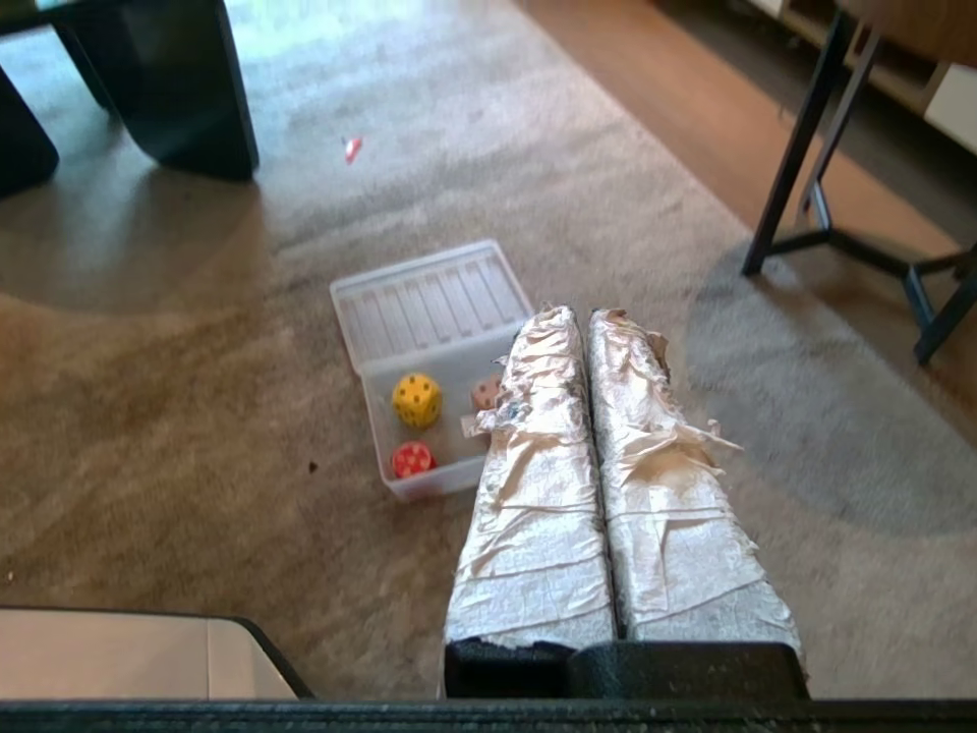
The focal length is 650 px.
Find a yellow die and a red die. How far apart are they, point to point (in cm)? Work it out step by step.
Yellow die: pixel (416, 393), depth ≈ 84.0 cm
Red die: pixel (412, 459), depth ≈ 78.5 cm
Difference across the image ≈ 7.8 cm
Depth difference = 84.0 - 78.5 = 5.5 cm
Total distance = √(difference across the image² + depth difference²) = √(7.8² + 5.5²) = 9.5 cm
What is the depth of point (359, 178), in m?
1.17
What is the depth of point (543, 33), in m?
1.49
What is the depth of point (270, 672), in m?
0.47
